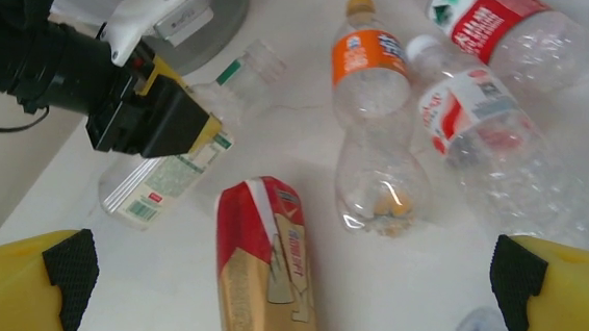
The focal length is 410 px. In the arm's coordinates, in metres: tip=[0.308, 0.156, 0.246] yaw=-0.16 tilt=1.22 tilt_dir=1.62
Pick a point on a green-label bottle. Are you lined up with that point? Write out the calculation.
Green-label bottle: at (244, 69)
Going straight down, the gripper lands: below the picture
Offset right in the picture ~ -0.122 m
Offset up in the picture ~ 0.231 m
Picture right, in the arm's axes = (cos(yaw), sin(yaw)) = (cos(-0.16), sin(-0.16)) = (0.987, -0.159)
Picture up, in the arm's axes = (-sin(yaw), cos(yaw)) = (0.159, 0.987)
Move = offset right * picture right + offset up * picture up = -0.122 * (0.987, -0.159) + 0.231 * (0.159, 0.987) = (-0.084, 0.247) m
Goal = tip + move = (0.308, 0.156) + (-0.084, 0.247) = (0.224, 0.403) m
Length of the move = sqrt((-0.084)**2 + 0.247**2) = 0.261 m
Lined up (within 0.02 m)? 0.261 >= 0.02, so no
